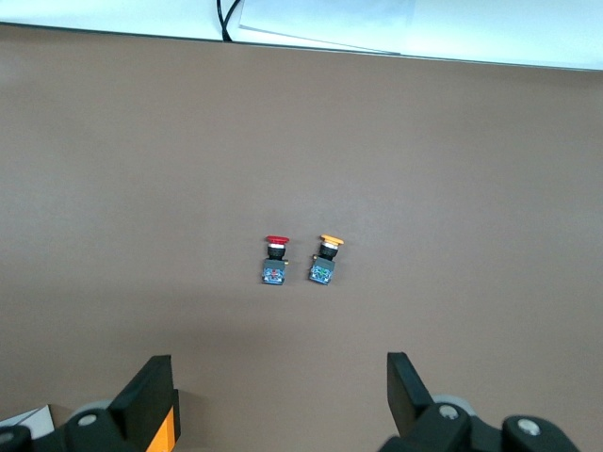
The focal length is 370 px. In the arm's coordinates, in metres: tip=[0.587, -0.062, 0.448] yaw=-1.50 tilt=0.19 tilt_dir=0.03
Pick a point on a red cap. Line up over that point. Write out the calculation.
Red cap: at (275, 239)
Where the gripper would land: (293, 283)
Error right in the picture ≈ -0.028 m
Error up in the picture ≈ 0.073 m
Picture right, in the arm's axes = (cos(yaw), sin(yaw)) = (cos(-1.50), sin(-1.50)) = (0.071, -0.997)
Picture up, in the arm's axes = (-sin(yaw), cos(yaw)) = (0.997, 0.071)
Move = error right * picture right + error up * picture up = -0.028 * (0.071, -0.997) + 0.073 * (0.997, 0.071) = (0.071, 0.033) m
Target = tip + move = (0.587, -0.062) + (0.071, 0.033) = (0.658, -0.029) m
Length of the move = sqrt(0.071^2 + 0.033^2) = 0.078 m
Lined up before the move (within 0.02 m)? 0.078 >= 0.02, so no
